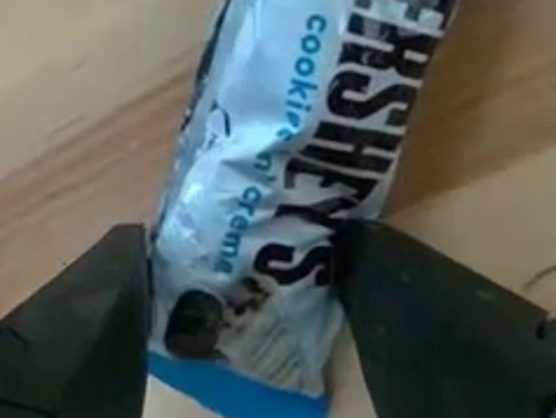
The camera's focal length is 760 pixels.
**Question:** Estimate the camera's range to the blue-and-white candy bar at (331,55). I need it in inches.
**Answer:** That's 3.5 inches.

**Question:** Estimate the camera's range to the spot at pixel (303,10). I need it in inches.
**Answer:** That's 3.4 inches.

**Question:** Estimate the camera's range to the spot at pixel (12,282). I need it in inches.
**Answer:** That's 4.5 inches.

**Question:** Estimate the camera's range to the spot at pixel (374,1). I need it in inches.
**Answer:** That's 3.4 inches.

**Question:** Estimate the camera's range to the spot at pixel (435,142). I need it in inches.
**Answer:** That's 3.8 inches.

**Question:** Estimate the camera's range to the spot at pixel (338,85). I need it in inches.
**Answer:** That's 3.5 inches.

